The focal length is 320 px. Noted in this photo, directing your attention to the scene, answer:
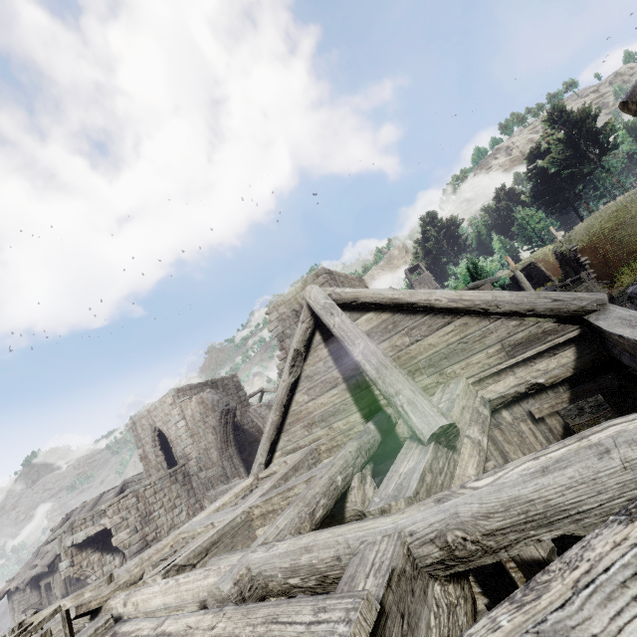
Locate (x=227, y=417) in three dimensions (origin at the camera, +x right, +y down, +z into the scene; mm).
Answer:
(-5509, 5990, 19266)

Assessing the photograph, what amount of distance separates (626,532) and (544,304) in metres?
5.42

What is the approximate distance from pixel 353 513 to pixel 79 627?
13.6 feet

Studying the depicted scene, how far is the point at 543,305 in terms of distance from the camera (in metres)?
5.27

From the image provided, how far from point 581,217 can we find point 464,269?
1910 cm

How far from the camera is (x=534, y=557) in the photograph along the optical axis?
397cm

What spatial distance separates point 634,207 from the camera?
17734 mm

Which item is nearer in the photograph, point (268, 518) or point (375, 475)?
point (268, 518)

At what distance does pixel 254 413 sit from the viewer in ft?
58.9

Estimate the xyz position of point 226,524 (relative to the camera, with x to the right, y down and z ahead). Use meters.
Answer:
(-1.52, 3.40, 5.27)

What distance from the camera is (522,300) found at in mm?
5422

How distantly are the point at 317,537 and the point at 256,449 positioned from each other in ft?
74.3

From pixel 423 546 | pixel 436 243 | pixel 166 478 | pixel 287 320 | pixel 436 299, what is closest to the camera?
pixel 423 546

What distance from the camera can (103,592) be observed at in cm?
536

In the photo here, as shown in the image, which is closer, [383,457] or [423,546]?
[423,546]

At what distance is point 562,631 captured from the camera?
0.69m

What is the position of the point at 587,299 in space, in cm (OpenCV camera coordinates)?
(423, -30, 500)

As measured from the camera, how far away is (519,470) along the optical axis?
1911mm

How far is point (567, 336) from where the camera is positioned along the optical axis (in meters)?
5.23

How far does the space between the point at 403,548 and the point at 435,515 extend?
30cm

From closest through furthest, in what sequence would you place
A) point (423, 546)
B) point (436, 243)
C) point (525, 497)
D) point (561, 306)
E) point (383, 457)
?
1. point (525, 497)
2. point (423, 546)
3. point (561, 306)
4. point (383, 457)
5. point (436, 243)

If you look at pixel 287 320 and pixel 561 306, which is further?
pixel 287 320

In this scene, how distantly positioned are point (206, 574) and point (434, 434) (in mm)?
2746
